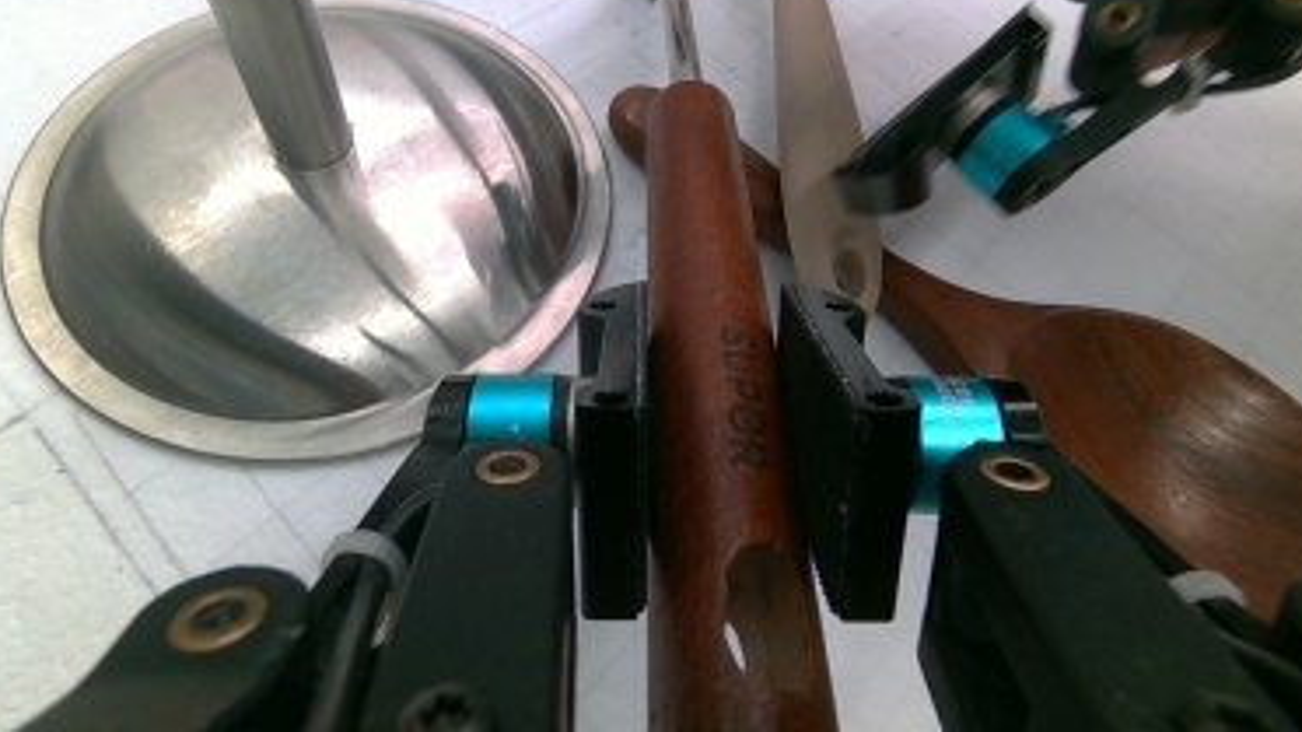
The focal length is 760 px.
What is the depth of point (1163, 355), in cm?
19.4
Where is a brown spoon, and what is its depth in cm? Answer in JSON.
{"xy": [1198, 443], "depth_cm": 18.8}
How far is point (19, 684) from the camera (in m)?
0.141
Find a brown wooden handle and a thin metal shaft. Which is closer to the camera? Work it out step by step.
Brown wooden handle: at (740, 677), depth ≈ 6.9 cm
Thin metal shaft: at (288, 26), depth ≈ 14.9 cm
Compare the depths: 6.9 < 14.9
Closer to the camera: brown wooden handle
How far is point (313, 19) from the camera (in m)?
0.154
